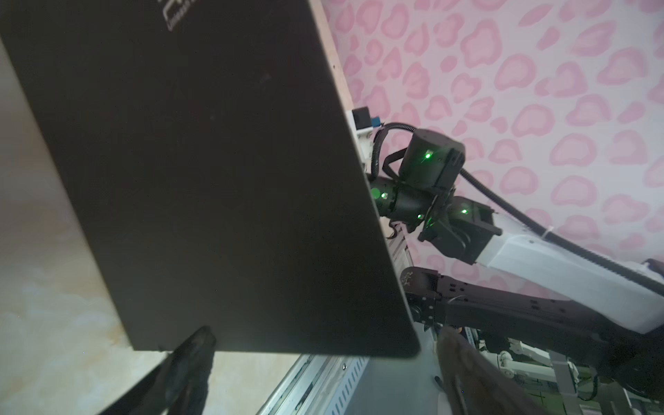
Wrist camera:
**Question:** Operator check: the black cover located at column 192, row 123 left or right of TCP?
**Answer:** left

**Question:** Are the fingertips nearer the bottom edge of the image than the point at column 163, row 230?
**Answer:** yes

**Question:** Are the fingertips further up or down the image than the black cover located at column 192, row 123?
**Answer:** down

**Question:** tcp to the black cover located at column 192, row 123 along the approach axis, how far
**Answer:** 2.1 inches

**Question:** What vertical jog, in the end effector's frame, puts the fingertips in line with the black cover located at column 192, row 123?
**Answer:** 2.8 inches up

